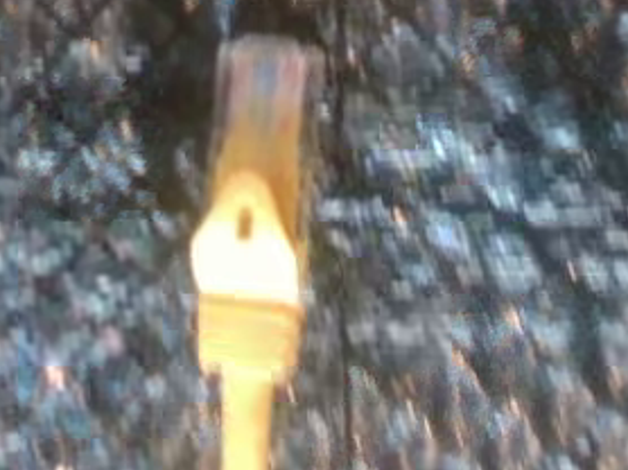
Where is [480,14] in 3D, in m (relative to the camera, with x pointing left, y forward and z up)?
(-0.019, 0.156, 0.025)

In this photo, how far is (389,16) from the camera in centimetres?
15.5

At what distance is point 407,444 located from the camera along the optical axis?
0.18m

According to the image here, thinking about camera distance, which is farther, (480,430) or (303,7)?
(480,430)

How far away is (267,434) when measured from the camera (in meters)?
0.17

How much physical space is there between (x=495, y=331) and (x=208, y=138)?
0.04 meters

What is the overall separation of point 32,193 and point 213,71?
26 mm

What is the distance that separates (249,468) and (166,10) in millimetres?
58

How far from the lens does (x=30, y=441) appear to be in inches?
6.80

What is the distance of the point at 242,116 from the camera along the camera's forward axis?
0.15 meters

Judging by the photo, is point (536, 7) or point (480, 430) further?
point (480, 430)

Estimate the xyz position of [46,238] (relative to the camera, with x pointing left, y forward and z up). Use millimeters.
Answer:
(32, 162, 0)

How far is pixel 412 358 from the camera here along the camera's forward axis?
173 mm

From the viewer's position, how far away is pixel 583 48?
0.16 metres

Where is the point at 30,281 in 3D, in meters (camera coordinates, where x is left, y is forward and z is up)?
(0.034, 0.164, -0.006)

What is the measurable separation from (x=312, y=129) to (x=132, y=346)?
0.04 metres

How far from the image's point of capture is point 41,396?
0.559 ft

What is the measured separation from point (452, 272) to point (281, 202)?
0.096 ft

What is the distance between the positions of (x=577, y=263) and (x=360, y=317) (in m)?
0.03

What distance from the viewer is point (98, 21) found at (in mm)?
153
